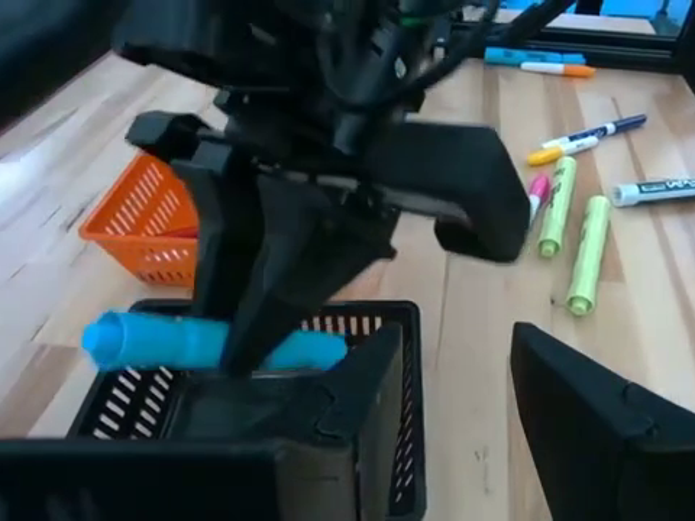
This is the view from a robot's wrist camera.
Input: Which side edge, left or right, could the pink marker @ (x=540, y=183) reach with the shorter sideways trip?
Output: Right.
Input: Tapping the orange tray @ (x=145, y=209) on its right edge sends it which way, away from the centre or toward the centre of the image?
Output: Away from the centre.
